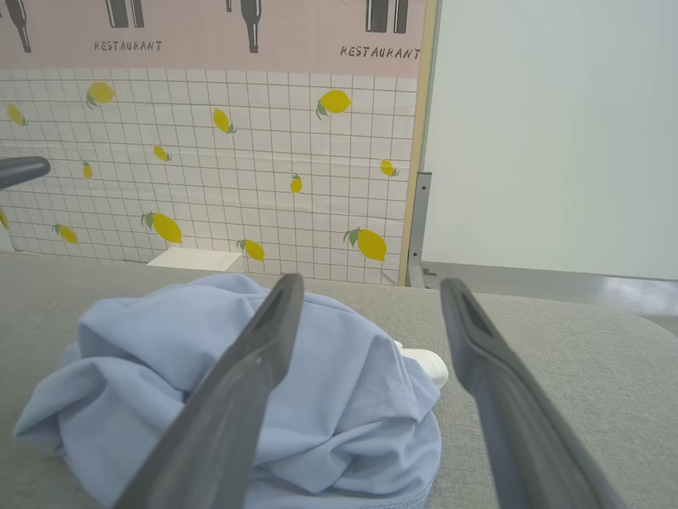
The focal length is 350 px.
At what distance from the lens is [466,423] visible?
0.252 meters

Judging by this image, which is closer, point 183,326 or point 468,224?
point 183,326

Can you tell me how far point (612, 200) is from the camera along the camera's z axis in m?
0.963

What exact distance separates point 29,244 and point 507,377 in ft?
4.899

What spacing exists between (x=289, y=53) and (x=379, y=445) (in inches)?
32.47

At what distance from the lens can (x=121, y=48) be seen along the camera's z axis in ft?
2.725

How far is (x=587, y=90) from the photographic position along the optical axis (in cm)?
85.5

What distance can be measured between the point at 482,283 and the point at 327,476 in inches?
42.39

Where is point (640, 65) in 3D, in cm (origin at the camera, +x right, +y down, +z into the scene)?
(76.6, -48.2, 81.0)

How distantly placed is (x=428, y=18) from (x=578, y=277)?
92.8cm

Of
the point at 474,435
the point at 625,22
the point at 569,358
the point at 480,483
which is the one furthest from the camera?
the point at 625,22

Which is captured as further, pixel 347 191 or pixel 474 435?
pixel 347 191

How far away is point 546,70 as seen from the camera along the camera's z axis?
0.852 meters

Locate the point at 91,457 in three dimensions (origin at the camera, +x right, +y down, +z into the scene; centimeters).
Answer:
(-13.2, 10.8, 18.8)

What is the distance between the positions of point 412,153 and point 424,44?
23.1 centimetres

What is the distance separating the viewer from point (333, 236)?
3.156ft

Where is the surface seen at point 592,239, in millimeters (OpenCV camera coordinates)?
(786, -47, 1023)

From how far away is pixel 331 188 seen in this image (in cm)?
90.4

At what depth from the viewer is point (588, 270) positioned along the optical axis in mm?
1068

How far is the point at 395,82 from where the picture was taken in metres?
0.775

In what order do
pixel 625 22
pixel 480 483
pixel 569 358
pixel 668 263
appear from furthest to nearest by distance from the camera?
pixel 668 263, pixel 625 22, pixel 569 358, pixel 480 483

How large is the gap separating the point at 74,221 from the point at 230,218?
0.505 m

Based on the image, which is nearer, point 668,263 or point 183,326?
point 183,326
